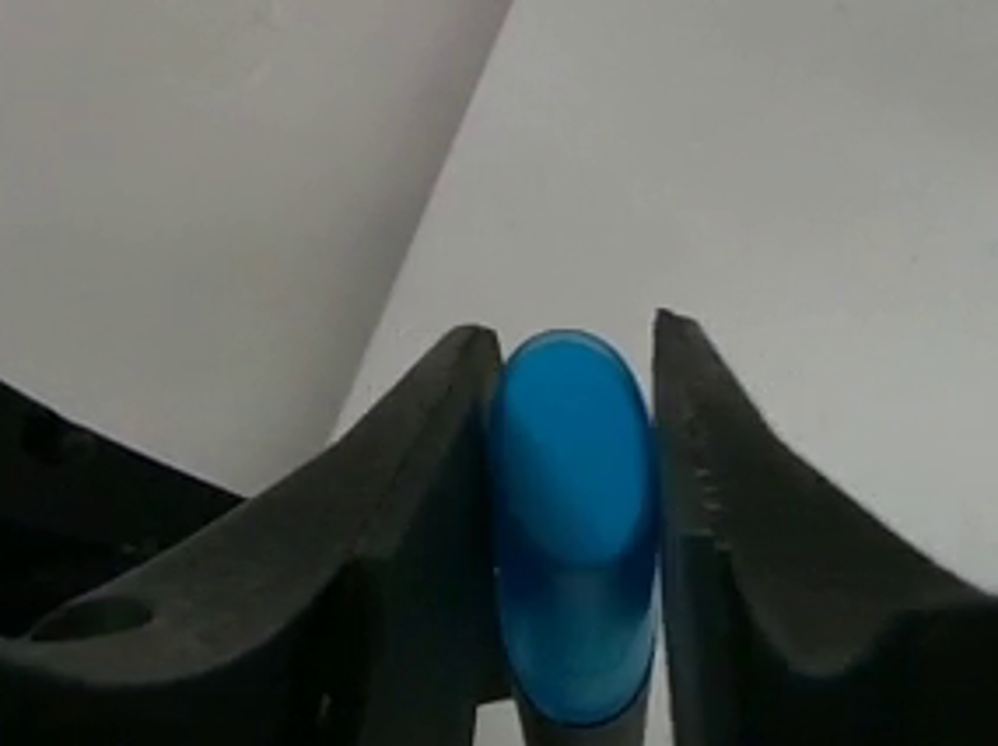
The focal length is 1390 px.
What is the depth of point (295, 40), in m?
0.737
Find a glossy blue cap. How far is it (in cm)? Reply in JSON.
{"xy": [569, 425], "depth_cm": 12.7}
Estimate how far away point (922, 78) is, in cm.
50.8
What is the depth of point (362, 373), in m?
0.786
